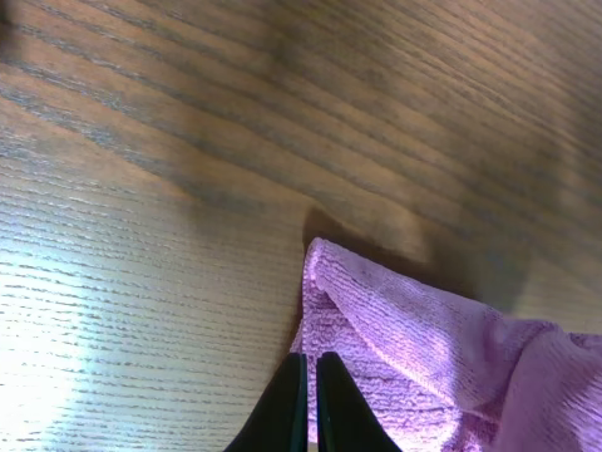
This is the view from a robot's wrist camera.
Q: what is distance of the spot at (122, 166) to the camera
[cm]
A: Somewhere near 16 centimeters.
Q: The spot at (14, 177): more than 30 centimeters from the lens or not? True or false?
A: False
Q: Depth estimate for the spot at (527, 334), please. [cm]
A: Maybe 18 centimeters.
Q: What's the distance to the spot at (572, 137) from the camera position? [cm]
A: The camera is 25 centimeters from the spot at (572, 137).
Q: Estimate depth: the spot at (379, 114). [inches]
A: Maybe 8 inches.
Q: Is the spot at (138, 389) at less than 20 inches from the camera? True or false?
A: True
